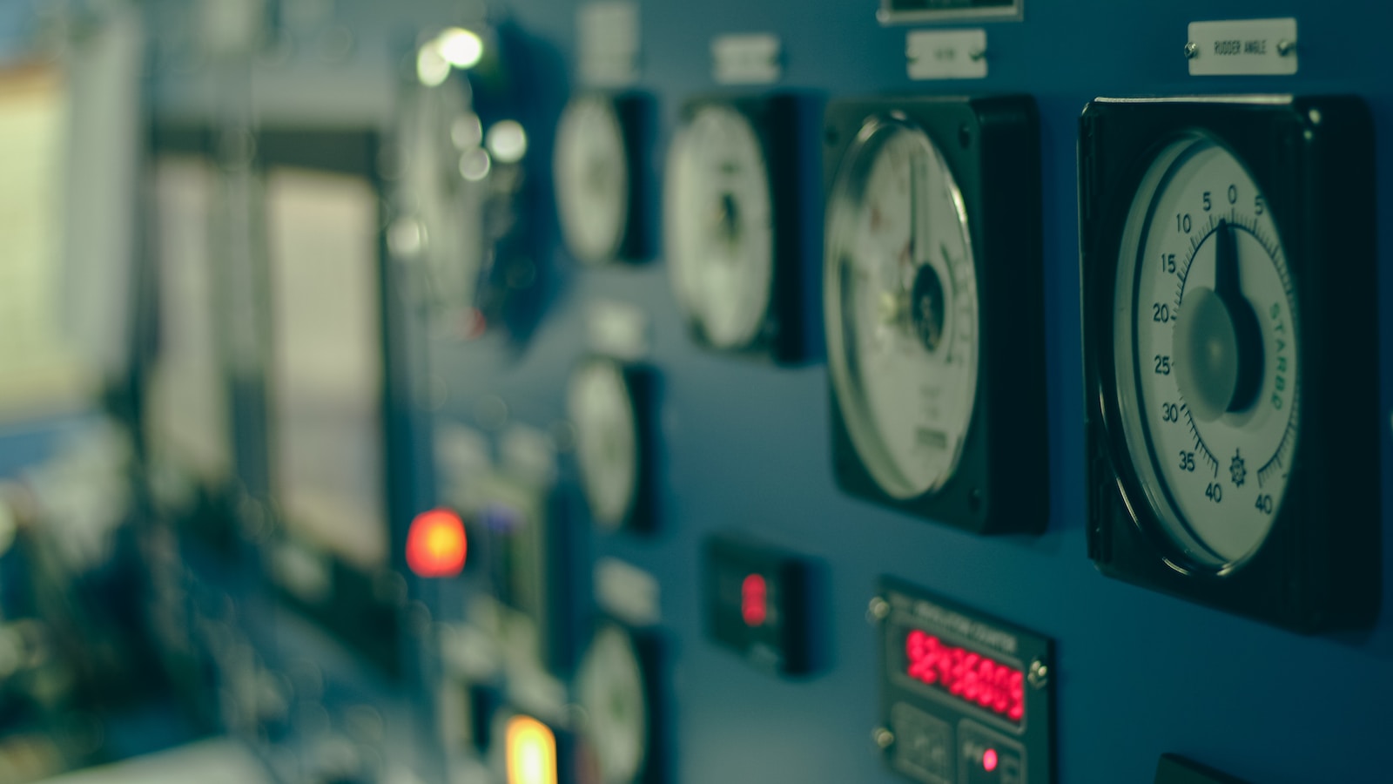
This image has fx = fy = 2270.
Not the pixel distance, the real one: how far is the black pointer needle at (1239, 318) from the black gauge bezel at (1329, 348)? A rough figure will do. 0.03 m or so.
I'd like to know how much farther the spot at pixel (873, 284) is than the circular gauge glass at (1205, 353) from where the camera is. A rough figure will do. Approximately 0.16 m.
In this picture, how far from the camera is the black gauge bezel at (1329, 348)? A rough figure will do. I'd say 0.61 m.
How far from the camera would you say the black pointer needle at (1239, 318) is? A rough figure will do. Depth: 0.64 m.
